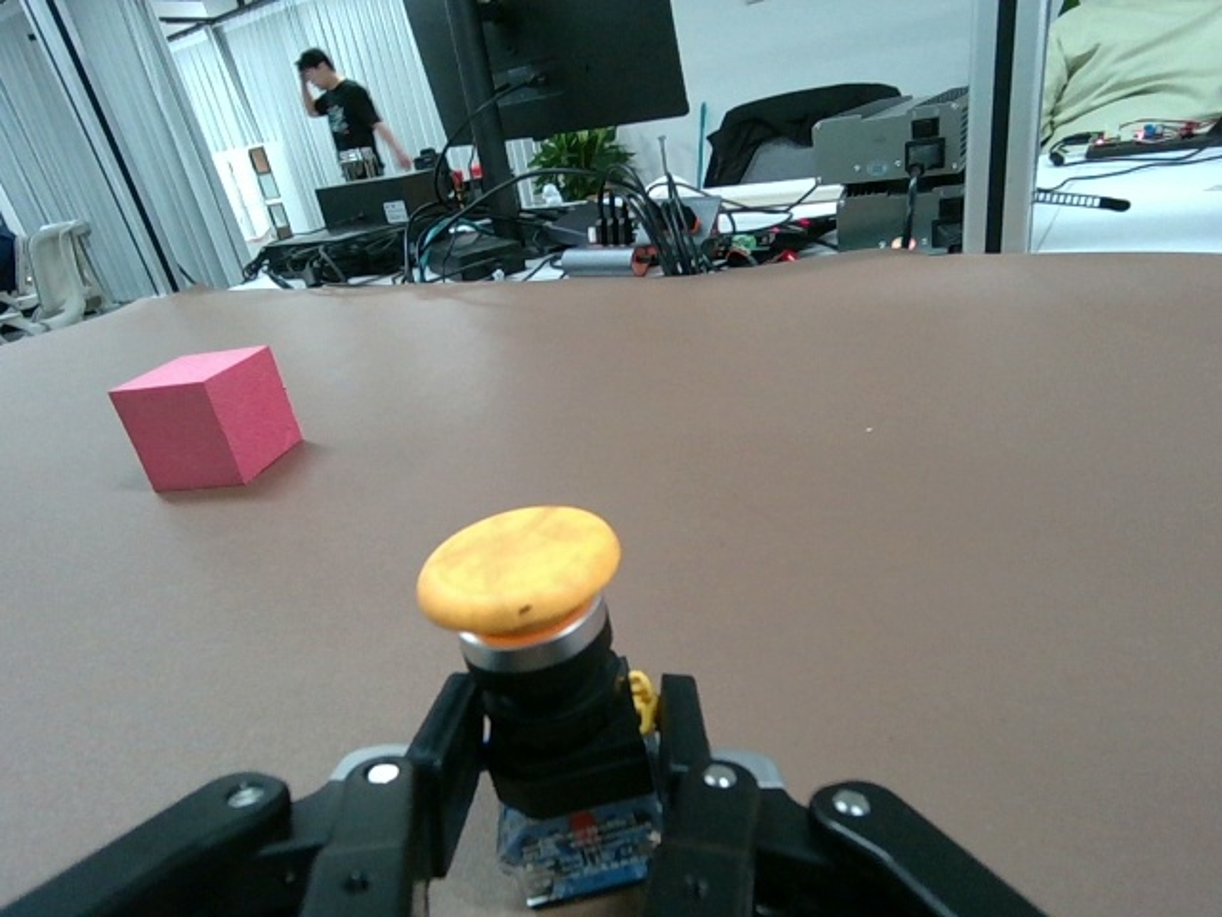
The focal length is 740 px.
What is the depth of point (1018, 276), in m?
0.49
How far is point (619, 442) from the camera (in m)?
0.36
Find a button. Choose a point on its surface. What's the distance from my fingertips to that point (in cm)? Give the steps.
Where the fingertips would meet: at (570, 746), depth ≈ 16.4 cm
Button: at (520, 572), depth ≈ 13.2 cm
Ahead = object depth − fingertip depth = 13.2 − 16.4 = -3.2 cm
Right of the fingertips ≈ -0.7 cm
Down from the fingertips ≈ -4.4 cm
Straight-line distance = √(ahead² + right² + down²) = √((-3.2)² + (-0.7)² + (-4.4)²) = 5.5 cm
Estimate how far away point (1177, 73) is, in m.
1.23
